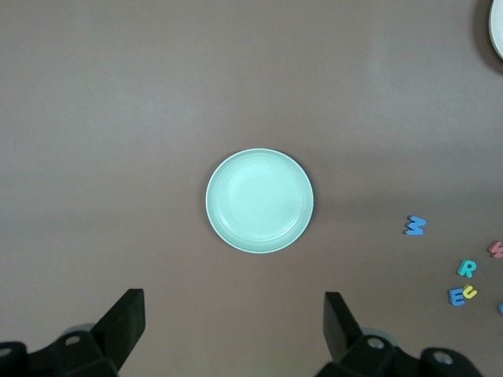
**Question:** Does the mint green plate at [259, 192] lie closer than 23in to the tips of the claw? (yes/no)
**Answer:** yes

